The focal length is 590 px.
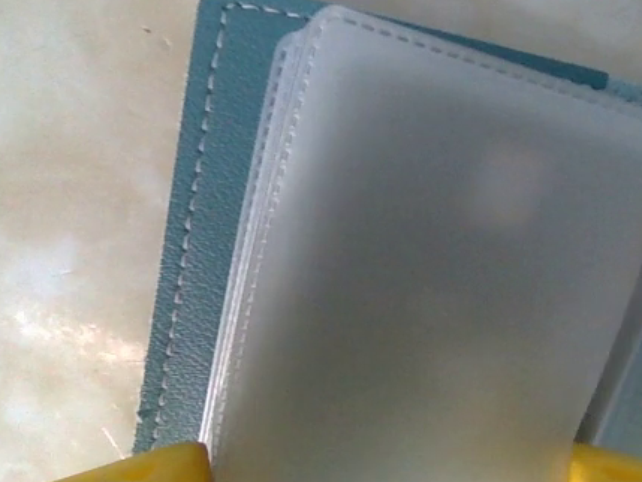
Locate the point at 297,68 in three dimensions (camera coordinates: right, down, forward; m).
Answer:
(-0.003, -0.023, 0.080)

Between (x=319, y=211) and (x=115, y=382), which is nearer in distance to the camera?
(x=319, y=211)

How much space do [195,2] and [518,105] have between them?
0.050 m

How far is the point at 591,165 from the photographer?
7.7 centimetres

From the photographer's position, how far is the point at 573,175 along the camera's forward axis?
0.254 feet

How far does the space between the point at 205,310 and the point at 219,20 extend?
0.042m

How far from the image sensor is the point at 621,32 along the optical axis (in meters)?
0.085

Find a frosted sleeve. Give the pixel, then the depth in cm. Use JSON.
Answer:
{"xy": [437, 291], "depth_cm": 8.2}

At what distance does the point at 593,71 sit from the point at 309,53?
0.042 meters

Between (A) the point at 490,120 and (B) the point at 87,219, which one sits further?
(B) the point at 87,219

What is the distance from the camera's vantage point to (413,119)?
0.254 ft

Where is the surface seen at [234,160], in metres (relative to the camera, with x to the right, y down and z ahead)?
(-0.012, -0.012, 0.087)

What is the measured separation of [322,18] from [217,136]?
22 mm

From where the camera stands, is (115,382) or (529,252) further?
(115,382)

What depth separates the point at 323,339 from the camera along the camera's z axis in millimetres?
84

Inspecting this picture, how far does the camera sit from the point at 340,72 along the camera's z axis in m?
0.077

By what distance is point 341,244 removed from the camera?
0.082m

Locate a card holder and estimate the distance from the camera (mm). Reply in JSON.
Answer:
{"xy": [198, 186], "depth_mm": 89}

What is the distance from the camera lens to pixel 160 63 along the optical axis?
0.304ft
